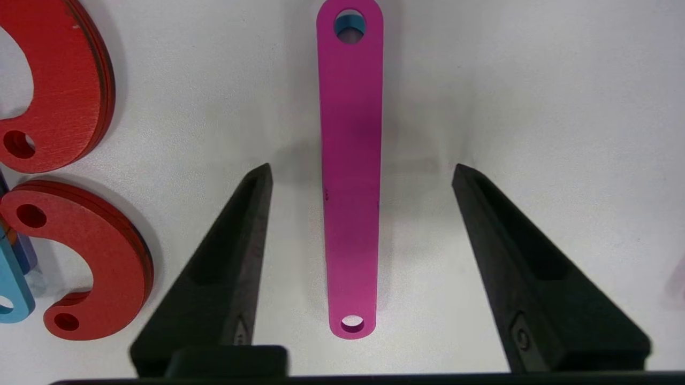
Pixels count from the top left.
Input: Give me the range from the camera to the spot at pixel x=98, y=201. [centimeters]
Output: About 12.9 cm
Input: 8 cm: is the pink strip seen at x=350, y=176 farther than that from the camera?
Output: Yes
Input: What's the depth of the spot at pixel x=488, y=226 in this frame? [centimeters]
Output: About 9.4 cm
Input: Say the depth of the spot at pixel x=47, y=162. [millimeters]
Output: About 117 mm
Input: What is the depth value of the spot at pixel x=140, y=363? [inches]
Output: About 2.4 in
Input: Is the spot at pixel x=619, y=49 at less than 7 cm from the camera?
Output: No
